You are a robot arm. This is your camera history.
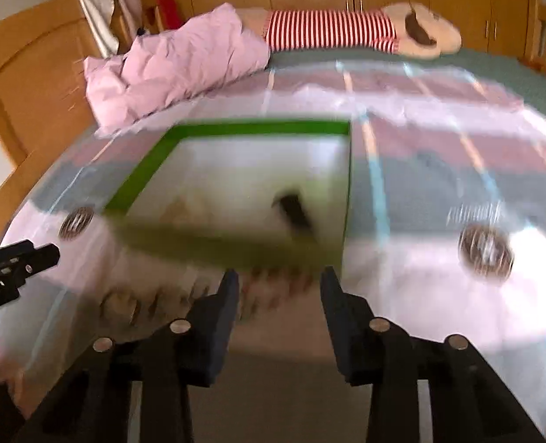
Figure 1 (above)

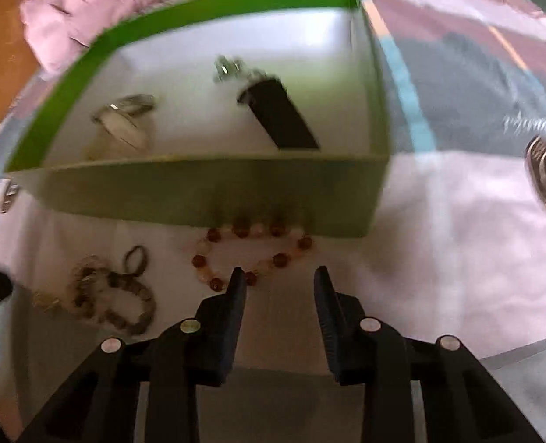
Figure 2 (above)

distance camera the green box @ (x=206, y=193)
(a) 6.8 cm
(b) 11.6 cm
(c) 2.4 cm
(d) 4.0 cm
(b) 11.6 cm
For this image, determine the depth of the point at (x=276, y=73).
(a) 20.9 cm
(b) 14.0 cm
(a) 20.9 cm
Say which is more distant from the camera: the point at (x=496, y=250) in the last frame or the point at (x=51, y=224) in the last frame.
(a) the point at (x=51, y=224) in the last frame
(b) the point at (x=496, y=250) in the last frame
(a) the point at (x=51, y=224) in the last frame
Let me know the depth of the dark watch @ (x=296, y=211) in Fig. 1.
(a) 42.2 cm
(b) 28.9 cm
(b) 28.9 cm
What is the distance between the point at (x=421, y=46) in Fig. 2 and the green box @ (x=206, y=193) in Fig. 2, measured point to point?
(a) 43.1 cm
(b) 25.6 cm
(b) 25.6 cm
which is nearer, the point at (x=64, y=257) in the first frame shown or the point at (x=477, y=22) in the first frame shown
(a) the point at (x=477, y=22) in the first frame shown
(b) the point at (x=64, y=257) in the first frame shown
(b) the point at (x=64, y=257) in the first frame shown
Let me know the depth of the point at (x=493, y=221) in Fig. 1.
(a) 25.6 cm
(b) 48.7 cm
(a) 25.6 cm
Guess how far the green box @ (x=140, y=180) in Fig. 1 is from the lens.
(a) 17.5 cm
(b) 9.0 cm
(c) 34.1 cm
(c) 34.1 cm
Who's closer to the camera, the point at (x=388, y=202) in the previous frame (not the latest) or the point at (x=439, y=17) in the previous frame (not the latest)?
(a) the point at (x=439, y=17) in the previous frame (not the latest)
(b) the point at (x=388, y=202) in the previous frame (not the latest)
(b) the point at (x=388, y=202) in the previous frame (not the latest)
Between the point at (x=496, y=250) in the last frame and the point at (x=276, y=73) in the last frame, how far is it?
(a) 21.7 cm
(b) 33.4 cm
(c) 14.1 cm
(a) 21.7 cm
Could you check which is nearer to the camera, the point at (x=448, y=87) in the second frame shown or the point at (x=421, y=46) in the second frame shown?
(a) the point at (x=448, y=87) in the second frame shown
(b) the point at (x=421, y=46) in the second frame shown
(a) the point at (x=448, y=87) in the second frame shown
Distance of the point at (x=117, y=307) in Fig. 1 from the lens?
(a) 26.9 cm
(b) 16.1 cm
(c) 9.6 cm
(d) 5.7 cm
(a) 26.9 cm
